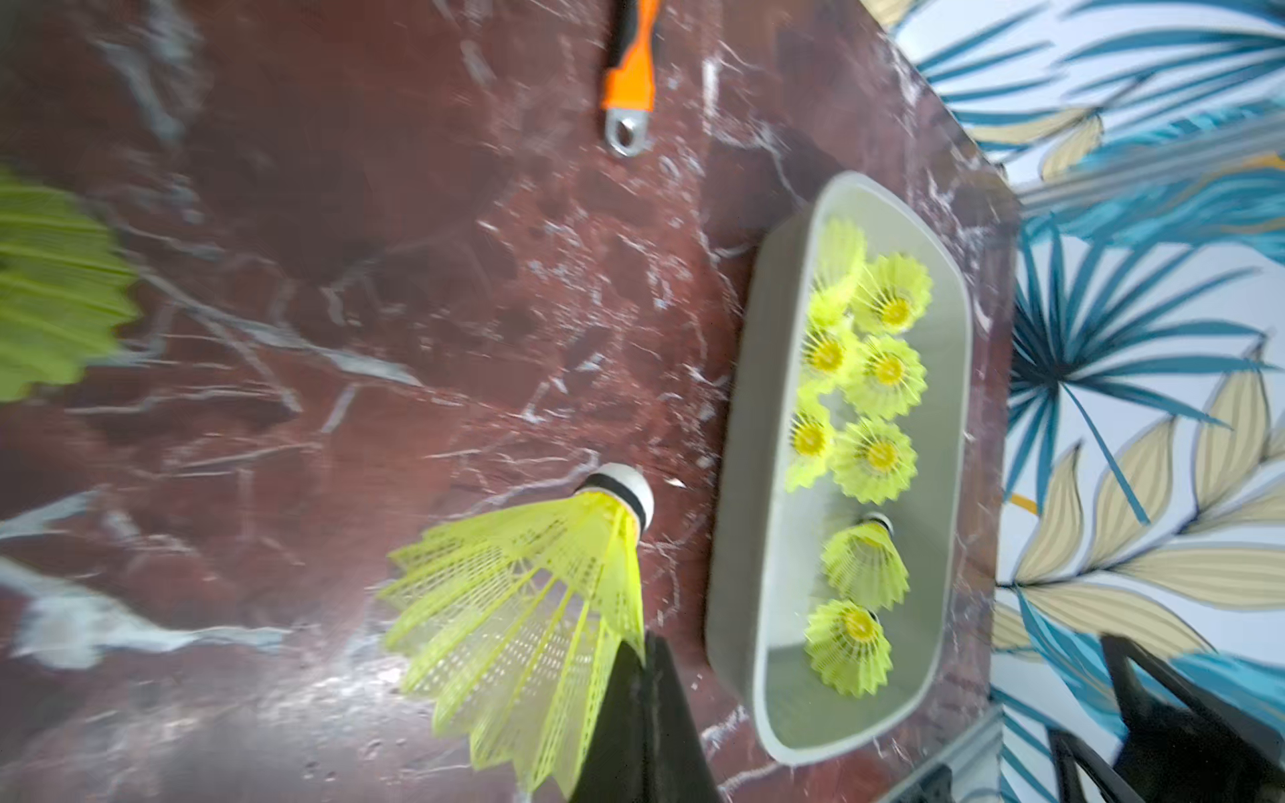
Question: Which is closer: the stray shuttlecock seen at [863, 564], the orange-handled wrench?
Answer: The orange-handled wrench, I think.

